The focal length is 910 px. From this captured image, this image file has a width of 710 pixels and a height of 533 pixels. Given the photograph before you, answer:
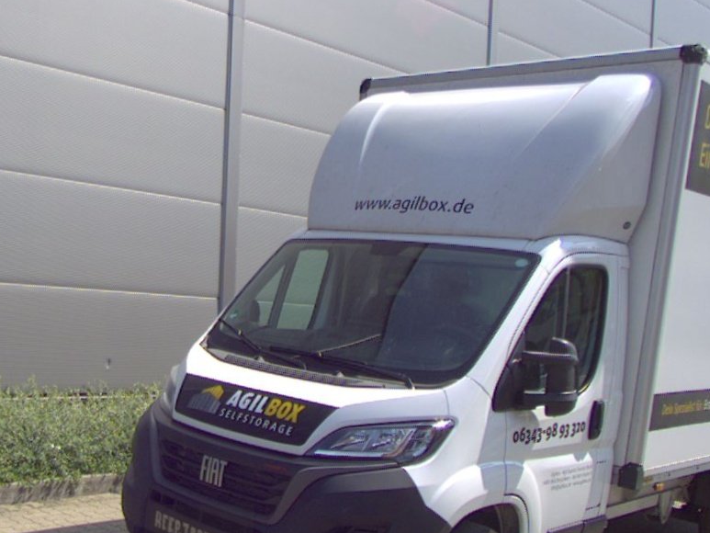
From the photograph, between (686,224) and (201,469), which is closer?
(201,469)

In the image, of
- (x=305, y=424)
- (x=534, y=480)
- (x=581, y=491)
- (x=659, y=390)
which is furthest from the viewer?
(x=659, y=390)

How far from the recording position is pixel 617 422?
18.3 ft

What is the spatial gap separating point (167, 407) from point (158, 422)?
105 millimetres

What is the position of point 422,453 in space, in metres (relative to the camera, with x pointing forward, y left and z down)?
(4.32, -0.30, 0.83)

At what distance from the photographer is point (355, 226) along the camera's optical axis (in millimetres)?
5803

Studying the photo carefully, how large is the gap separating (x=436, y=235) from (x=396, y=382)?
3.82ft

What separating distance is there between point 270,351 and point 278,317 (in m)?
1.02

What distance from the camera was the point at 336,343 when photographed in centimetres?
509

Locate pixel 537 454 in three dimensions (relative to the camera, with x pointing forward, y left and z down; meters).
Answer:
(4.87, -0.89, 0.92)

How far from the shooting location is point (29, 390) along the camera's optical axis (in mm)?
7967

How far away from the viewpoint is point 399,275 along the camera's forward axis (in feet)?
21.8

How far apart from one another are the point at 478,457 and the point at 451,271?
2.15 m

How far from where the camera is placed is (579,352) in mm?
5541

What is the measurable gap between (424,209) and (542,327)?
1071 mm

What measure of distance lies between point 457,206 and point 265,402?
1.65m

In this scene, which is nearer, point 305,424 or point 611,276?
point 305,424

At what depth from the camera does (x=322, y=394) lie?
4.49m

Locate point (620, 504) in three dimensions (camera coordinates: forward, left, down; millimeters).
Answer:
(6648, -1752, 1572)

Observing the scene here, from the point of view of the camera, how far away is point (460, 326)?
5.25m

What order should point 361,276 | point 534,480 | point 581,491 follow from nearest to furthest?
point 534,480 → point 581,491 → point 361,276

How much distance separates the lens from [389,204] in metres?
5.69

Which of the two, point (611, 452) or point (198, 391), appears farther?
point (611, 452)
